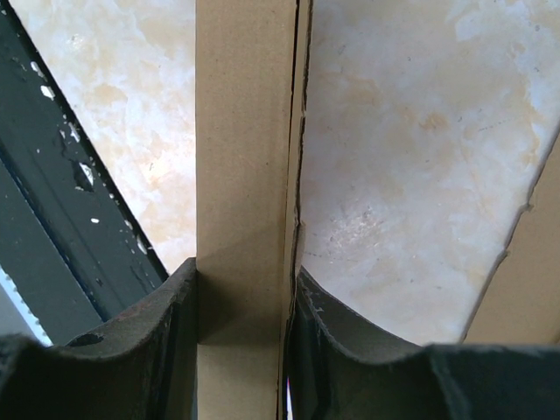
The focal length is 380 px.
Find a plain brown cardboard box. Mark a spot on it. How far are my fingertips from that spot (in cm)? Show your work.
Where the fingertips would meet: at (242, 265), depth: about 14.9 cm
Plain brown cardboard box: at (251, 32), depth: about 10.6 cm
Forward = object depth - fingertip depth = 10.6 - 14.9 = -4.3 cm
Right of the fingertips: about 0.4 cm
Down from the fingertips: about -7.1 cm
Straight-line distance = sqrt(forward^2 + right^2 + down^2) = sqrt((-4.3)^2 + 0.4^2 + (-7.1)^2) = 8.3 cm
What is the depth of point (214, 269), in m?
0.124
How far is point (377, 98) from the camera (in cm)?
23.2
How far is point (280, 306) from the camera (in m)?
0.121
